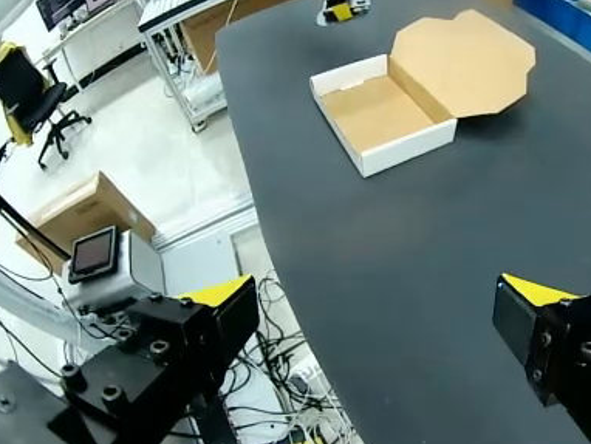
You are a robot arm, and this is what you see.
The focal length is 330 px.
(1) whether the point at [118, 122] is farther from the viewer than the point at [342, 403]
Write 1 for yes and 0 for no.
Solution: 1
(2) whether the point at [282, 17] is farther from the viewer than the point at [406, 433]
Write 1 for yes and 0 for no.
Solution: 1
(3) whether the point at [387, 330] is farther from the viewer than the point at [430, 19]
Write 1 for yes and 0 for no.
Solution: 0
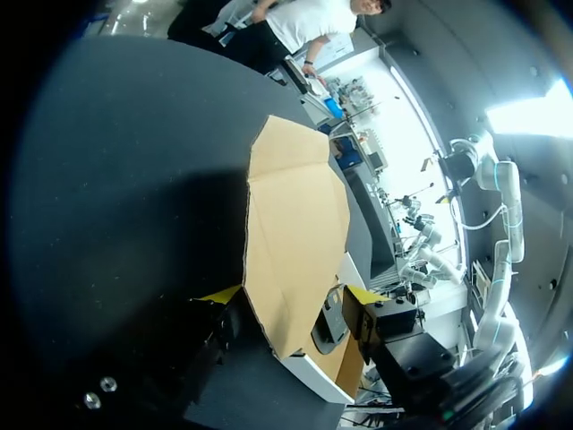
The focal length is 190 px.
(4) whether the point at [362, 167] is farther from the viewer than the point at [355, 252]
Write 1 for yes and 0 for no.
Solution: 1
(5) whether the point at [139, 213] is farther from the viewer than the point at [358, 127]
Write 1 for yes and 0 for no.
Solution: 0
(6) whether the point at [322, 74] is farther from the viewer than the point at [167, 300]
Write 1 for yes and 0 for no.
Solution: 1
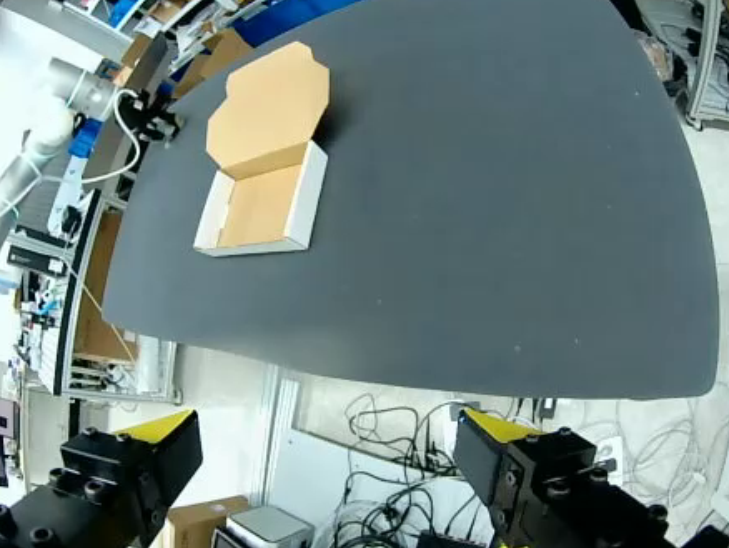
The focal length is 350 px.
(7) whether the point at [370, 493] is farther from the viewer than the point at [468, 170]
Write 1 for yes and 0 for no.
Solution: 1
(8) whether the point at [202, 527] is farther from the viewer than the point at [521, 239]
Write 1 for yes and 0 for no.
Solution: 1
(9) whether the point at [273, 425] is farther from the viewer than the point at [172, 207]
Write 1 for yes and 0 for no.
Solution: 1
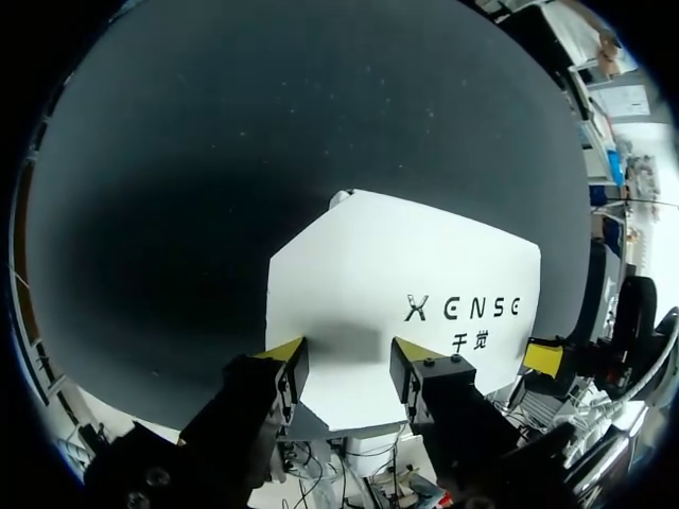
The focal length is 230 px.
(10) whether the point at [210, 323] is farther from the viewer than the point at [453, 381]
Write 1 for yes and 0 for no.
Solution: 1
(11) whether the point at [283, 367] is farther from the viewer than the point at [394, 266]
Write 1 for yes and 0 for no.
Solution: 0
(12) whether the point at [210, 257] is farther from the viewer than the point at [419, 85]
Write 1 for yes and 0 for no.
Solution: 0
